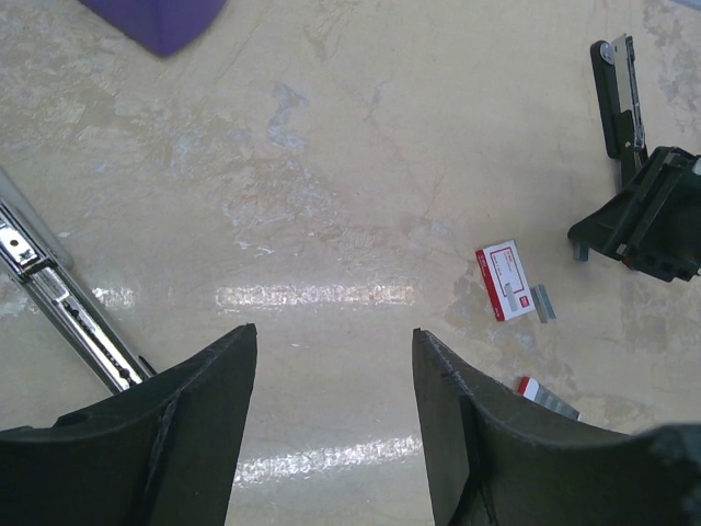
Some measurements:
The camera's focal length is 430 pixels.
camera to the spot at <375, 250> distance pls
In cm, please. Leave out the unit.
36.0
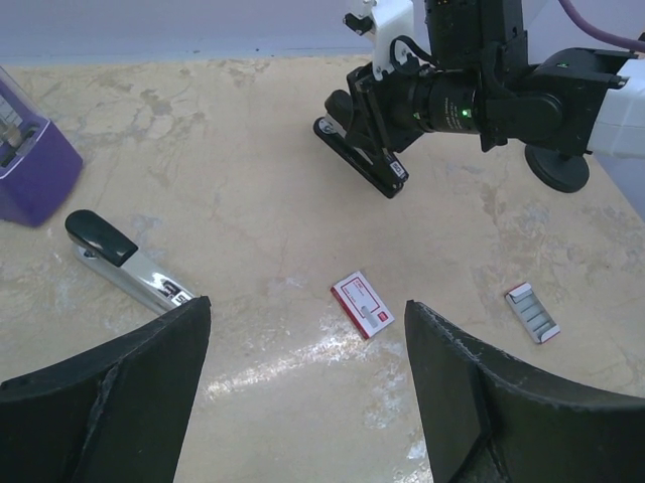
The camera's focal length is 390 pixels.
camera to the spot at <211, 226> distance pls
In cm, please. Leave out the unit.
43.8
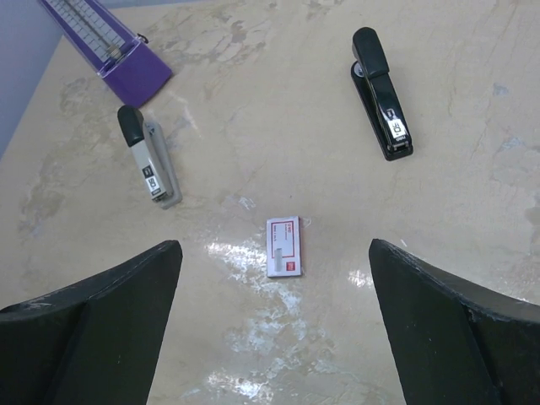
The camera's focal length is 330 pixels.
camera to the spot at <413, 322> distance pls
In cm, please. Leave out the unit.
10.2
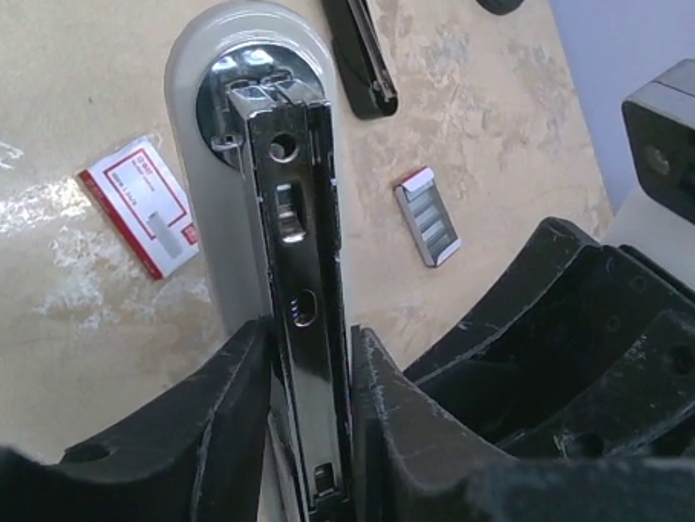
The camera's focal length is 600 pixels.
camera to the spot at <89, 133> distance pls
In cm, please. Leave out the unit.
30.6
